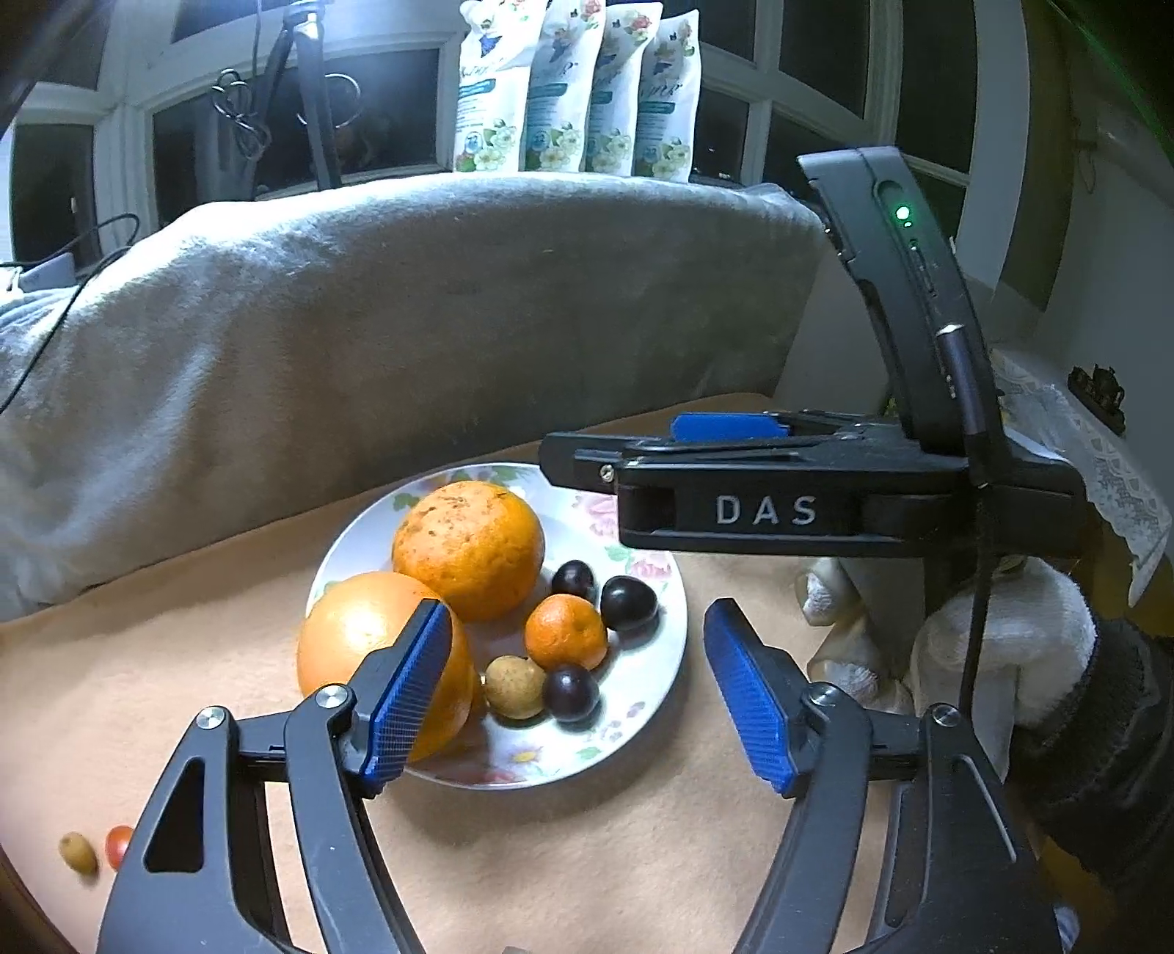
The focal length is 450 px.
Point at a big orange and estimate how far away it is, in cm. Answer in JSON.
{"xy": [470, 541], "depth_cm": 18.0}
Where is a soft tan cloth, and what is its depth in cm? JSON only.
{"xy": [650, 853], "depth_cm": 13.4}
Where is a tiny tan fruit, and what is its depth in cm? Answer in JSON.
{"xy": [511, 677], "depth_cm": 17.0}
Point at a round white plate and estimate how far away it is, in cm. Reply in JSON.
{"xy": [495, 753], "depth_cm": 15.0}
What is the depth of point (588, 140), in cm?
35.1
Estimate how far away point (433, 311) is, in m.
0.21
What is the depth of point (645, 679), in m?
0.17
